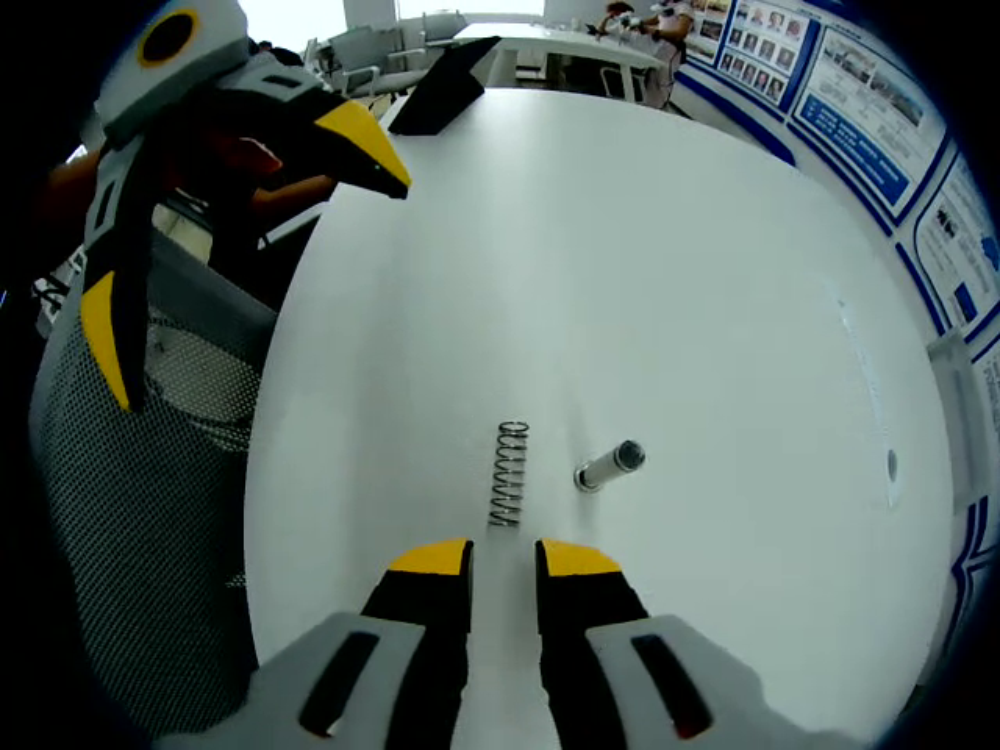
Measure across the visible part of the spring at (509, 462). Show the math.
Real size ≈ 5.5 cm
Endpoints: (504, 526), (513, 422)
Apparent size = √((513 - 504)² + (526 - 422)²) = 104 px
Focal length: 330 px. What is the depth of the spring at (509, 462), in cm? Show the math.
Depth = focal length × real size / apparent size = 330 × 5.5 / 104 = 17.5 cm
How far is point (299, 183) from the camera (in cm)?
48.3
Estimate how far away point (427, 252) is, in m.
0.225
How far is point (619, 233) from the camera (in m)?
0.241
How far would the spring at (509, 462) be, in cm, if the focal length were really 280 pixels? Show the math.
Depth = focal length × real size / apparent size = 280 × 5.5 / 104 = 14.8 cm
